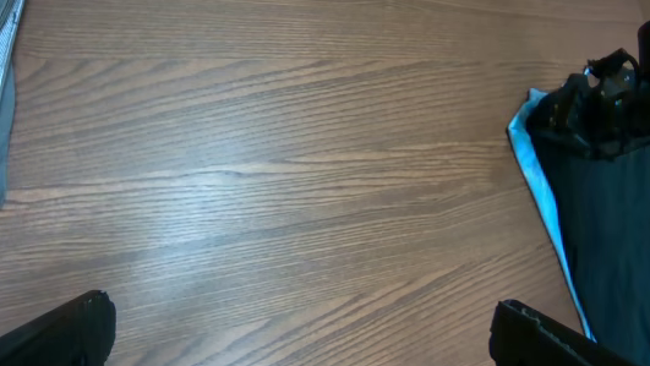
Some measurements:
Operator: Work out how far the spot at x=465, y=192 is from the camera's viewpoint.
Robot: 55.5 centimetres
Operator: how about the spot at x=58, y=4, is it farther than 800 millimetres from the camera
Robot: no
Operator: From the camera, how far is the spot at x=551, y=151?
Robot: 62.5 centimetres
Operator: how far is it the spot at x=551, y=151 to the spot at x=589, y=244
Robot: 15.0 centimetres
